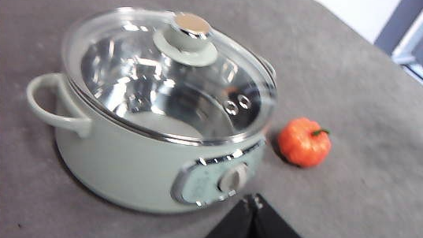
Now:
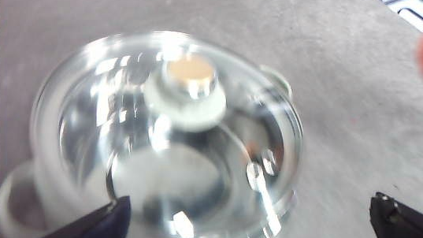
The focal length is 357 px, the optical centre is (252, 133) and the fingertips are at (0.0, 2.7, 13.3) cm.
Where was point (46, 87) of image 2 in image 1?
[78, 28]
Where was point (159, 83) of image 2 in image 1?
[166, 34]
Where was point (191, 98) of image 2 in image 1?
[190, 37]
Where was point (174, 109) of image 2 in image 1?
[175, 50]
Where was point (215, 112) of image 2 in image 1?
[207, 59]
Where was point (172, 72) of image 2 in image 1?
[177, 23]
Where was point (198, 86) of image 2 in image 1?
[196, 33]
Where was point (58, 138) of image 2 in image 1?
[81, 63]
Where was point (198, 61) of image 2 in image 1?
[198, 20]
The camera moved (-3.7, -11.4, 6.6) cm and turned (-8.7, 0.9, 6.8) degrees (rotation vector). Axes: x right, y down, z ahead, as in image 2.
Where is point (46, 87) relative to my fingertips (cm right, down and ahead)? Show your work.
Match in image 1: (78, 28)
Lens distortion: small
With the camera's turn undone = (78, 28) rotated by (8.7, -0.9, -6.8) degrees = (46, -11)
Parallax in y = -11 - 87 = -98 px
Pixels from centre = -11 - 133 = -144 px
Depth = (focal length * move down - pixels from centre * move ahead) / parallax = (357 * (-11.4) - (-144) * 6.6) / (-98) = (-4069.8 - (-950.4)) / (-98) = -3119.4 / (-98) = 31.8 cm
Right of the camera = (x - centre x) * depth / focal length = (46 - 252) * 31.8 / 357 = -18.3 cm
Down from the camera = (y - centre y) * depth / focal length = (87 - 133) * 31.8 / 357 = -4.1 cm
From the fingertips = (right, down, depth) - fingertips = (-18.3, -4.1, 31.8) - (0.0, 2.7, 13.3) = (-18.3, -6.8, 18.5) cm
Between the fingers? no
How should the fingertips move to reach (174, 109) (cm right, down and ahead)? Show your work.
Match in image 1: (175, 50)
Lens distortion: small
With the camera's turn undone = (175, 50) rotated by (8.7, -0.9, -6.8) degrees = (152, 1)
Parallax in y = 1 - 109 = -108 px
Pixels from centre = 1 - 133 = -132 px
Depth = (focal length * move down - pixels from centre * move ahead) / parallax = (357 * (-11.4) - (-132) * 6.6) / (-108) = (-4069.8 - (-871.2)) / (-108) = -3198.6 / (-108) = 29.6 cm
Right of the camera = (x - centre x) * depth / focal length = (174 - 252) * 29.6 / 357 = -6.5 cm
Down from the camera = (y - centre y) * depth / focal length = (109 - 133) * 29.6 / 357 = -2.0 cm
From the fingertips = (right, down, depth) - fingertips = (-6.5, -2.0, 29.6) - (0.0, 2.7, 13.3) = (-6.5, -4.7, 16.3) cm
Between the fingers? no
